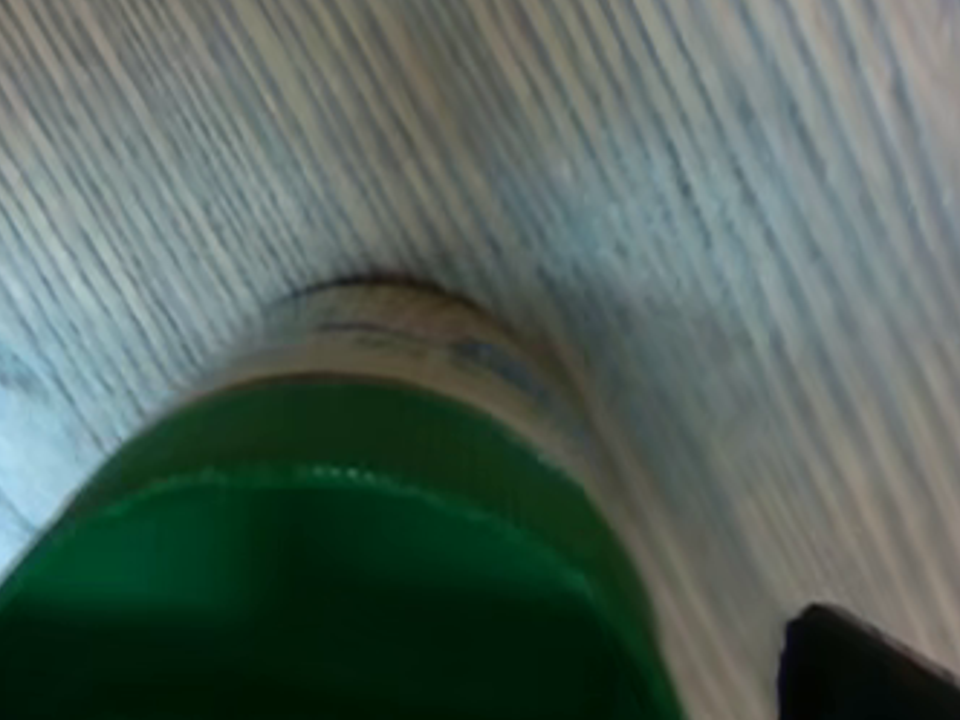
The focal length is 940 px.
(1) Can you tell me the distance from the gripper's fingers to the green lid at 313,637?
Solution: approximately 0.8 in
